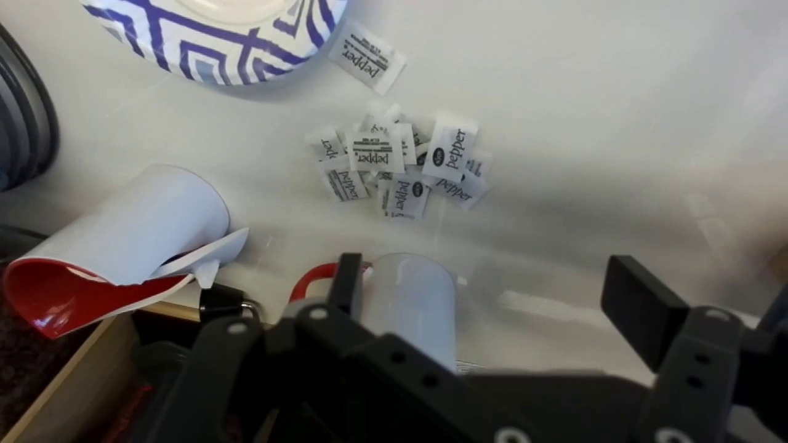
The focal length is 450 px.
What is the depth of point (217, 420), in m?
0.080
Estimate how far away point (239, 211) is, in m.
0.339
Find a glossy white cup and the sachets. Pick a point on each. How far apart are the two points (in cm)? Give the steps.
Glossy white cup: at (141, 216), depth: about 27.9 cm
Sachets: at (377, 152), depth: about 28.1 cm
Difference in the image plane: about 15.0 cm
Depth difference = 28.1 - 27.9 = 0.2 cm
Distance = sqrt(difference in the image plane^2 + depth difference^2) = sqrt(15.0^2 + 0.2^2) = 15.0 cm
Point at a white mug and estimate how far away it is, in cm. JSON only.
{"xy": [412, 301], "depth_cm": 29.3}
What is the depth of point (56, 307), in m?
0.277
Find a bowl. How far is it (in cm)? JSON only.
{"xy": [215, 46], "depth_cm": 23.8}
